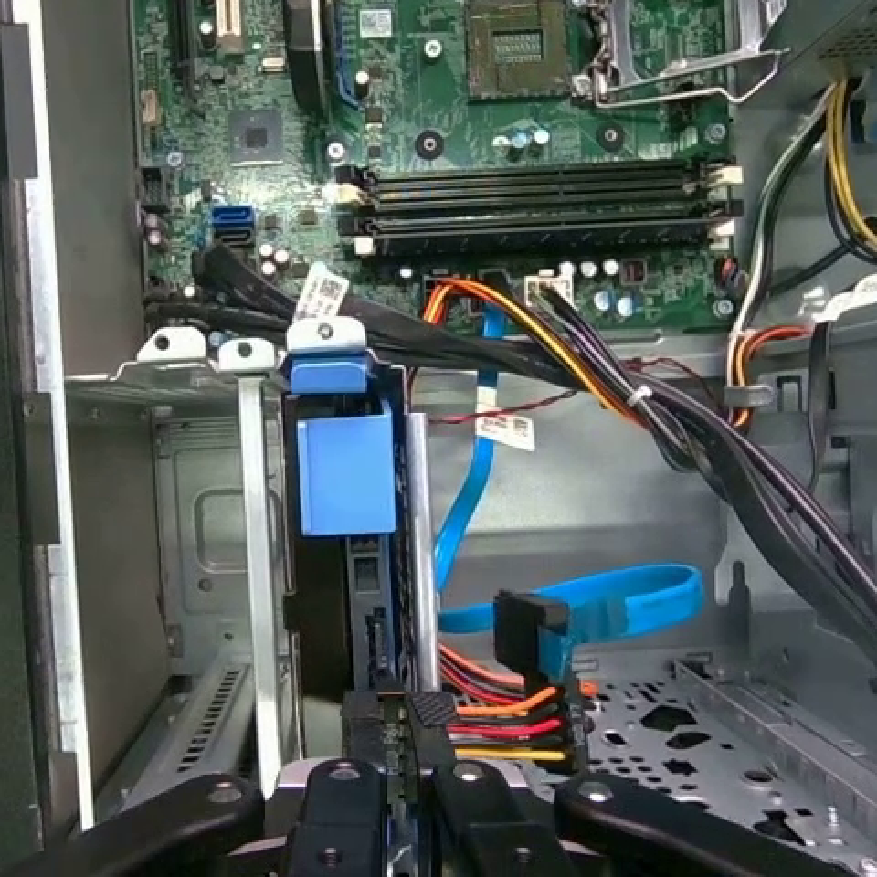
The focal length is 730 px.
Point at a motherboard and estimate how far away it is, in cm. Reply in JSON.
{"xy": [397, 145], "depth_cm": 29.8}
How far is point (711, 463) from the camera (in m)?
0.236
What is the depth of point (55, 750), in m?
0.152
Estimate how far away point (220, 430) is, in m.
0.314
